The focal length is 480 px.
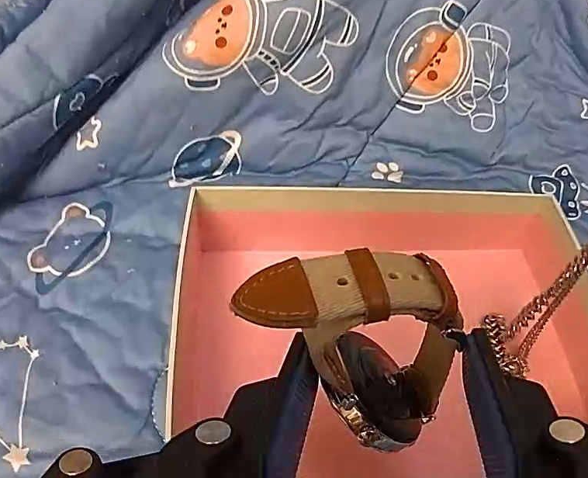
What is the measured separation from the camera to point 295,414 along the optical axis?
0.096m

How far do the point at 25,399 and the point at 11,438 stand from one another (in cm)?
2.1

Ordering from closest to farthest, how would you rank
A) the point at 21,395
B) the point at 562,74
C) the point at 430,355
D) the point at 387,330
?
the point at 430,355
the point at 21,395
the point at 387,330
the point at 562,74

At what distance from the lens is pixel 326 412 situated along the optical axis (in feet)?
0.685

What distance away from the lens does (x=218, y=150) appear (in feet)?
0.987

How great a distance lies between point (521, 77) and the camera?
0.324 meters

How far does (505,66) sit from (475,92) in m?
0.037

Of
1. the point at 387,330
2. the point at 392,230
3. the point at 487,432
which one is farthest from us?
the point at 392,230

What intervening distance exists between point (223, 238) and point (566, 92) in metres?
0.303

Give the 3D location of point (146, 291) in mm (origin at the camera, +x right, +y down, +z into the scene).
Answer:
(-80, 28, 246)

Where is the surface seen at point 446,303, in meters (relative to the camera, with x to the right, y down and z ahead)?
(0.034, 0.015, 0.102)

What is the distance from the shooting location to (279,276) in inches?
3.85

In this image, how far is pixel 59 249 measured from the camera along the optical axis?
0.253 meters

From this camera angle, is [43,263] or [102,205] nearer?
[43,263]

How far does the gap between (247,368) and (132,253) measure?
94mm

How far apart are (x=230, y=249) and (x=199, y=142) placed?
2.98 inches

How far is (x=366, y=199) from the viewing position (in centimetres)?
24.1

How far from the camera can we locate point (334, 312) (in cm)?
9.4

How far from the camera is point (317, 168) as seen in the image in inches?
12.31

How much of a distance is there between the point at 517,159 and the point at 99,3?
0.313 m

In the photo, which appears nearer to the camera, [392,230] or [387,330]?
[387,330]

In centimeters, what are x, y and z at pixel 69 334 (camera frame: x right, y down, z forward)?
(-11.7, 4.8, 22.1)

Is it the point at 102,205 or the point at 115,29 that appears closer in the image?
the point at 115,29
